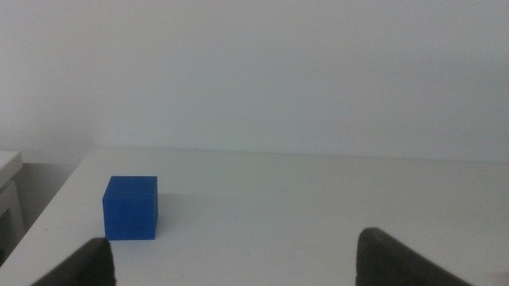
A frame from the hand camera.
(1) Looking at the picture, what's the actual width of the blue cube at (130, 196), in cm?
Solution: Roughly 5.4 cm
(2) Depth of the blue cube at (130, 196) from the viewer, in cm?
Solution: Roughly 41.8 cm
